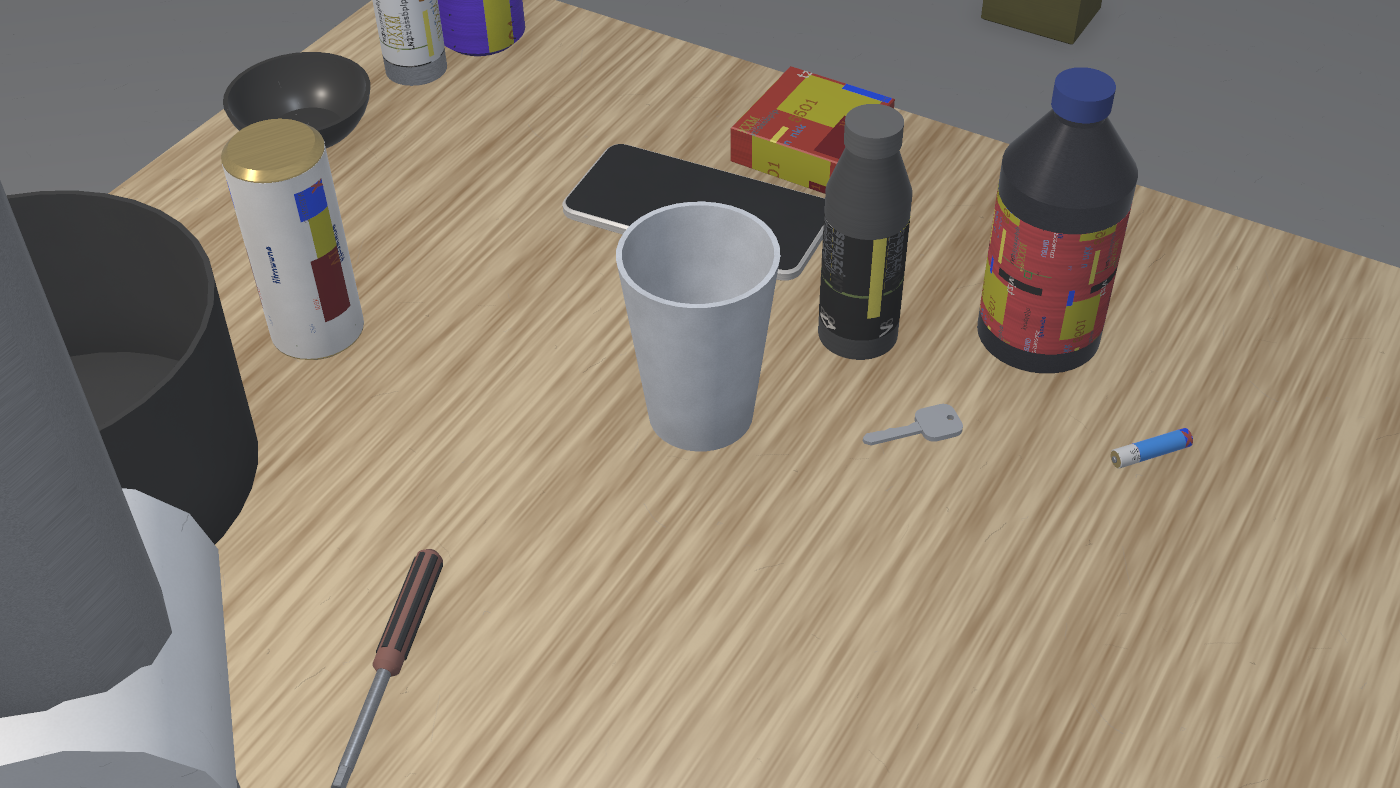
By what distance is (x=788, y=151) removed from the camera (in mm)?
992

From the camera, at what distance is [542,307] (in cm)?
92.8

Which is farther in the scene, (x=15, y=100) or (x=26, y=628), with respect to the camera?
(x=15, y=100)

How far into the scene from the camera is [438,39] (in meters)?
1.08

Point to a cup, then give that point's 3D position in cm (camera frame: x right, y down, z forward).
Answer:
(699, 341), at (0.0, -2.6, 77.5)

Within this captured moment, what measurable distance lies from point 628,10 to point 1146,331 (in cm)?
203.0

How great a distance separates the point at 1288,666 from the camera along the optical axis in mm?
744

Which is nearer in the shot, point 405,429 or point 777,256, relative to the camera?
point 777,256

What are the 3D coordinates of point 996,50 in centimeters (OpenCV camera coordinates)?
(50.4, -58.4, 268.9)

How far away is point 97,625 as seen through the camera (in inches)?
17.35

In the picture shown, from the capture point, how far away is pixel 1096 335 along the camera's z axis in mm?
879

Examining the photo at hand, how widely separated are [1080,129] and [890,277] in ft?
0.42

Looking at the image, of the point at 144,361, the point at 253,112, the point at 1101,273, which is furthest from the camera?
the point at 253,112

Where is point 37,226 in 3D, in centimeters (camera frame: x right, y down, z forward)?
(-35.0, -8.9, 83.6)

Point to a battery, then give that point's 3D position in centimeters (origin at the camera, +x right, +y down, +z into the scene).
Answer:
(1151, 448), at (23.7, 2.9, 83.0)

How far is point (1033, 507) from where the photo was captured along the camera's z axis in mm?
815

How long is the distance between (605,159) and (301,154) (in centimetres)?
24.9

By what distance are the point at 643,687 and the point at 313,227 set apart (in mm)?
302

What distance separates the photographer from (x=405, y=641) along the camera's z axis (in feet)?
2.45
